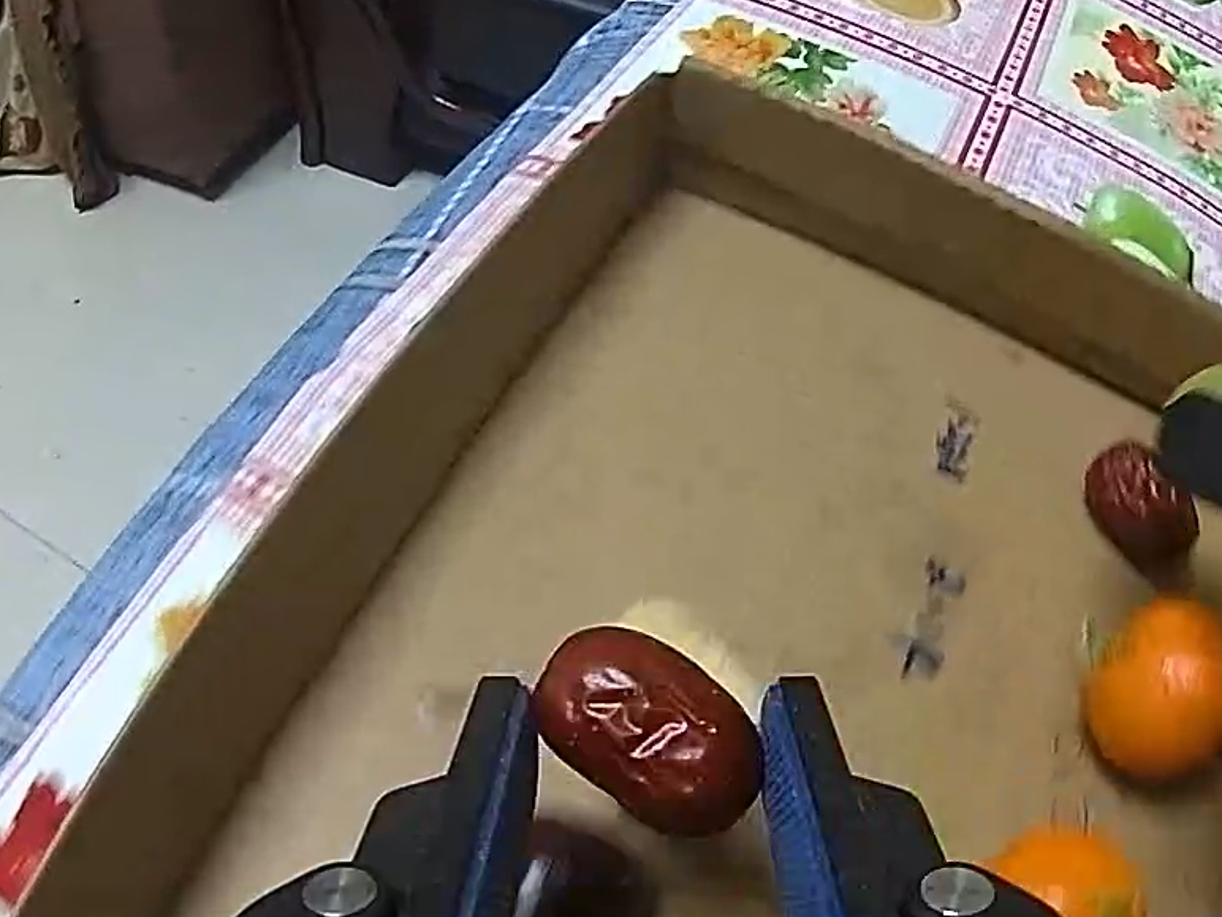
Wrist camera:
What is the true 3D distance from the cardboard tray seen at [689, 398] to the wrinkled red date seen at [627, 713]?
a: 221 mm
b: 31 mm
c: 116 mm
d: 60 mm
c
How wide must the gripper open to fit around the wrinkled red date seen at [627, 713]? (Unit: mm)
20 mm.
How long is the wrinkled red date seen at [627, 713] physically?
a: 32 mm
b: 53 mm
a
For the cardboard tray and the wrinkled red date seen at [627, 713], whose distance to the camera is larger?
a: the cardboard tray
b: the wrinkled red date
a
